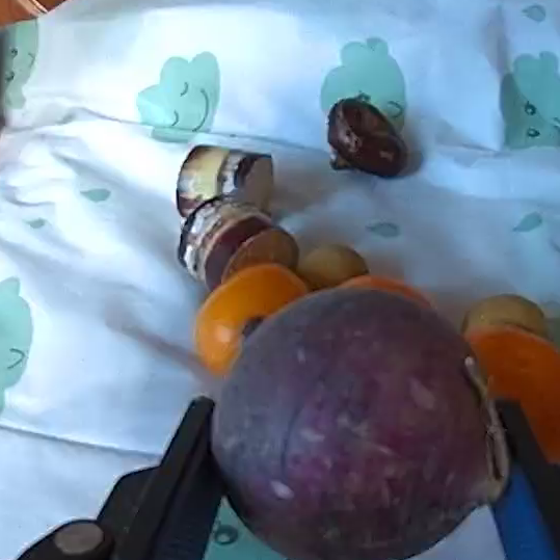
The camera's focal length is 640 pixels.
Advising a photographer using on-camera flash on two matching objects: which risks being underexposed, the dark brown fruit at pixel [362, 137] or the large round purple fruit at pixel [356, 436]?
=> The dark brown fruit.
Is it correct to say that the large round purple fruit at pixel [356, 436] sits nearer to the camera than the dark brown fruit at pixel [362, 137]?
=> Yes.
